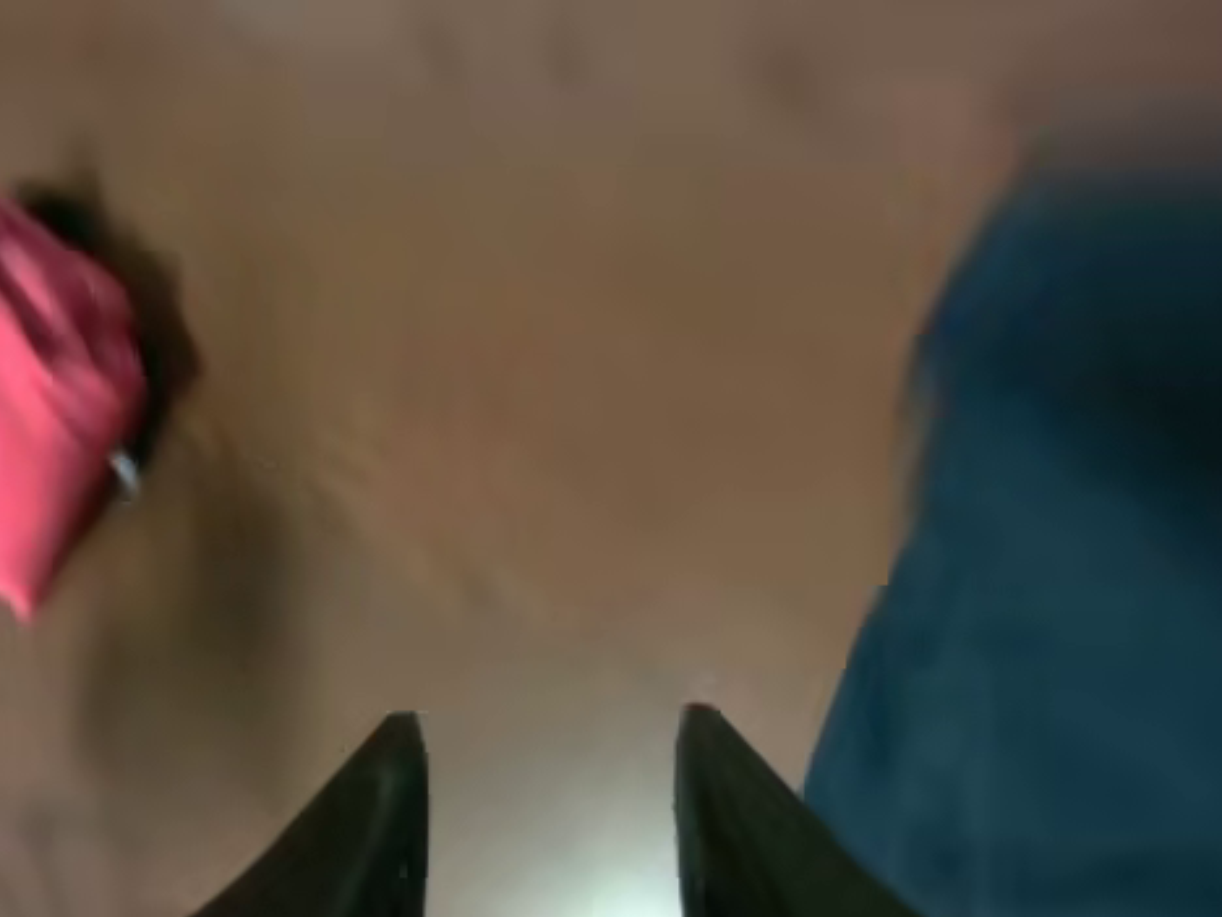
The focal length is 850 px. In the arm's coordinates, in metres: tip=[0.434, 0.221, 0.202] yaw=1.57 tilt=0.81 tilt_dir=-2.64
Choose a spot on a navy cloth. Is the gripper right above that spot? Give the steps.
Navy cloth: pixel (1103, 761)
Spot straight below the gripper: (838, 727)
Offset right in the image ~ 0.073 m
Offset up in the image ~ -0.008 m
Image right, in the arm's axes = (cos(yaw), sin(yaw)) = (cos(1.57), sin(1.57)) = (0.001, 1.000)
Image up, in the arm's axes = (-sin(yaw), cos(yaw)) = (-1.000, 0.001)
Move = offset right * image right + offset up * image up = 0.073 * (0.001, 1.000) + (-0.008) * (-1.000, 0.001) = (0.008, 0.073) m
Target = tip + move = (0.434, 0.221) + (0.008, 0.073) = (0.442, 0.294) m
Length of the move = sqrt(0.008**2 + 0.073**2) = 0.073 m
Lined up (within 0.02 m)? 0.073 >= 0.02, so no
